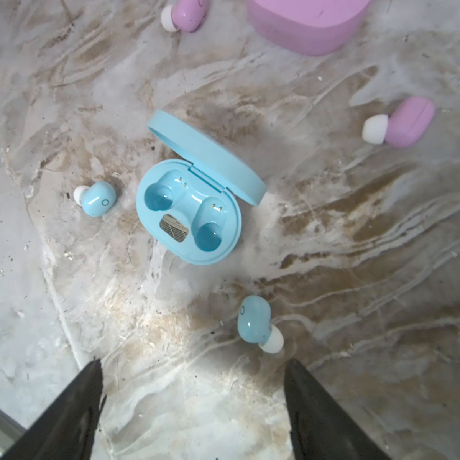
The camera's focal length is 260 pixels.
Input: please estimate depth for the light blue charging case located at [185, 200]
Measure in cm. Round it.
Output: Approx. 13 cm.
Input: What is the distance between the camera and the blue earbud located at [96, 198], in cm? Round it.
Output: Approx. 15 cm.
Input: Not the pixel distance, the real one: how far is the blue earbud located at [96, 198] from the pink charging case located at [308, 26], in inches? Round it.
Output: Approx. 5 in.
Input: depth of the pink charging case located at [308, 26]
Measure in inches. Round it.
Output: Approx. 5 in.
